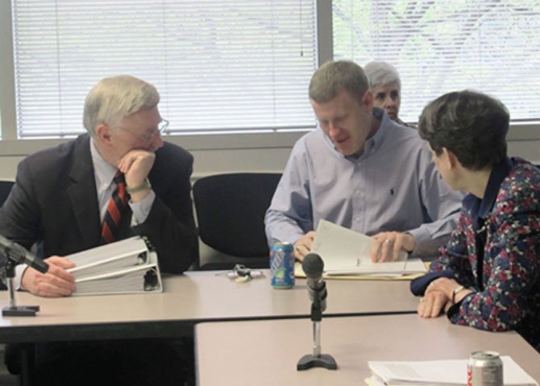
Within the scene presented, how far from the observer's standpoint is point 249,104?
478cm

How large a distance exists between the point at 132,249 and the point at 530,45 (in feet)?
10.5

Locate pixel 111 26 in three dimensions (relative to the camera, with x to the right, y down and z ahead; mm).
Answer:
(-911, -955, 4648)

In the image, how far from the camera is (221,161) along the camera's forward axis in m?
4.70

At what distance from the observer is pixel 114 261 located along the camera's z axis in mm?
2502

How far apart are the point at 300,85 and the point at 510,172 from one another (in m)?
2.76

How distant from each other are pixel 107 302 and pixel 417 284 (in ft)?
2.95

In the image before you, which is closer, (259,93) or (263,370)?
(263,370)

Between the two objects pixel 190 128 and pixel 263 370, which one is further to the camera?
pixel 190 128

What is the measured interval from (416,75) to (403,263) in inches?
92.0

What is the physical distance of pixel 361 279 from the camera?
2619mm

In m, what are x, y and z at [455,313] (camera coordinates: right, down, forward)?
(0.48, 0.31, 2.07)

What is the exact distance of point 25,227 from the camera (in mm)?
2791

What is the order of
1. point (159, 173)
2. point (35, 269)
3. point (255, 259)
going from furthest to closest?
point (255, 259) > point (159, 173) > point (35, 269)

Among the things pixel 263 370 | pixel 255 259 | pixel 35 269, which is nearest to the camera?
pixel 263 370

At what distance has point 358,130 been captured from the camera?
3061 millimetres

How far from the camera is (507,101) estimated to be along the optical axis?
4855 millimetres

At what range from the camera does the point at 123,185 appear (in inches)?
111

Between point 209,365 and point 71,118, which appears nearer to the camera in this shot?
point 209,365

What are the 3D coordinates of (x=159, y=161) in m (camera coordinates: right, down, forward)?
(-0.40, -0.11, 2.95)

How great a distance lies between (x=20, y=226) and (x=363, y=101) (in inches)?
52.4

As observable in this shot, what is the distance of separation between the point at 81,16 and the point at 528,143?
2.73 metres

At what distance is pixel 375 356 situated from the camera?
1.77 m
